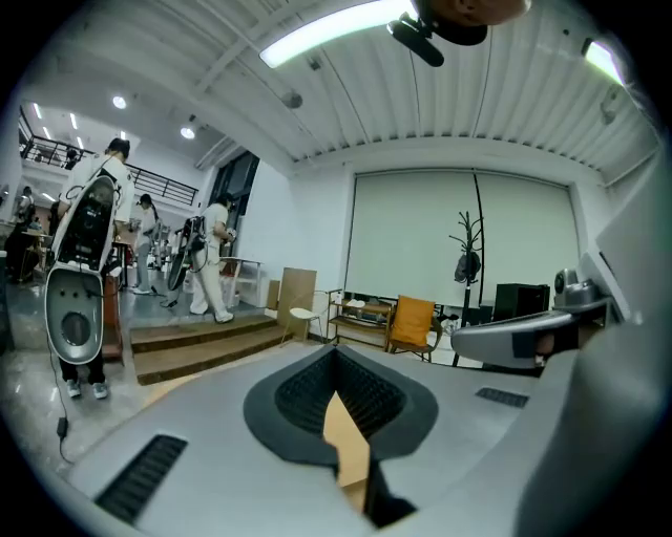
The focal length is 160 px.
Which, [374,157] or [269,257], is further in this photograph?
[269,257]

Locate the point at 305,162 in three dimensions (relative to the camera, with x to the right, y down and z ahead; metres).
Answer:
(-0.520, -1.898, 2.503)

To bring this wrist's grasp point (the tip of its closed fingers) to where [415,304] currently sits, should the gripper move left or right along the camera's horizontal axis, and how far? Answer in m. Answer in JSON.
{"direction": "right", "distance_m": 0.878}

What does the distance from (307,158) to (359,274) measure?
222.4 centimetres

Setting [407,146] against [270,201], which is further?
[270,201]

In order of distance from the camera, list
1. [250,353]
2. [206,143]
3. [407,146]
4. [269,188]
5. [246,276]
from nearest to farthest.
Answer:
[250,353] < [407,146] < [246,276] < [269,188] < [206,143]

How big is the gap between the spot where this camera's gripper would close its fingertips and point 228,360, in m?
1.780

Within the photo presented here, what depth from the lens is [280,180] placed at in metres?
2.846

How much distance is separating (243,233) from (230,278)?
1.471m

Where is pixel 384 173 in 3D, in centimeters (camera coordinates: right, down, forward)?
(78.2, -146.3, 217.9)

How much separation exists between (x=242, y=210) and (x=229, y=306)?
2.937 m

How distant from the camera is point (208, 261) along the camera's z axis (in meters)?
1.525

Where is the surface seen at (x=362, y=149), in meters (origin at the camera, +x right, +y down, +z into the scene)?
(0.426, -1.770, 2.021)

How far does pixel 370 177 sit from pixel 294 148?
135.4 cm

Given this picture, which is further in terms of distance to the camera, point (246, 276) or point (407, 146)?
point (246, 276)

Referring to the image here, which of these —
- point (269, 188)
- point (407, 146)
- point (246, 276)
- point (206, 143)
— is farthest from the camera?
point (206, 143)

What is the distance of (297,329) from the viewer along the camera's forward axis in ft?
7.300

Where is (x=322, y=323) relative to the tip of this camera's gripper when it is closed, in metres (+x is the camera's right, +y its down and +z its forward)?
(-0.163, 0.712, 1.990)

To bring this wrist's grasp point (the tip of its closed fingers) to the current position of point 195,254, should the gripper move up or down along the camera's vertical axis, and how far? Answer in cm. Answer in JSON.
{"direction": "up", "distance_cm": 20.8}

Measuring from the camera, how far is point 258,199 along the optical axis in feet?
10.097

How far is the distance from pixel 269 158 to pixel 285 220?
3.547 feet

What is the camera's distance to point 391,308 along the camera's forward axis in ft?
5.013

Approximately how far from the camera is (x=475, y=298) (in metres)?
1.527

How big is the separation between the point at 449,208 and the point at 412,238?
0.674m

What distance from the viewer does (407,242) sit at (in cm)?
196.4

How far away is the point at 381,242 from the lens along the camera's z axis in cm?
212.4

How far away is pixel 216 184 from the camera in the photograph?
189.93 inches
